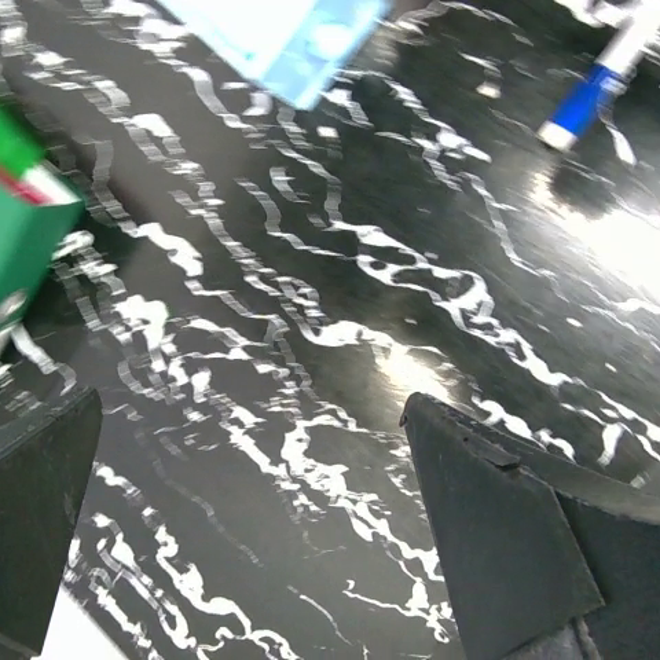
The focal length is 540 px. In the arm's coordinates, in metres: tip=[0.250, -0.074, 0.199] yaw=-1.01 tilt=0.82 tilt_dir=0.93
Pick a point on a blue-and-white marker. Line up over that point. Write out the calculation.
Blue-and-white marker: pixel (605, 83)
Going straight down, the gripper lands at: (370, 335)
Offset right in the picture ~ 0.114 m
Offset up in the picture ~ 0.134 m
Picture right, in the arm's axes = (cos(yaw), sin(yaw)) = (cos(-1.01), sin(-1.01)) = (0.532, -0.847)
Picture up, in the arm's axes = (-sin(yaw), cos(yaw)) = (0.847, 0.532)
Move = offset right * picture right + offset up * picture up = 0.114 * (0.532, -0.847) + 0.134 * (0.847, 0.532) = (0.174, -0.025) m
New position = tip + move = (0.250, -0.074) + (0.174, -0.025) = (0.424, -0.099) m
Distance to move = sqrt(0.174**2 + (-0.025)**2) = 0.176 m
Lined up already (within 0.02 m)? 0.176 >= 0.02, so no
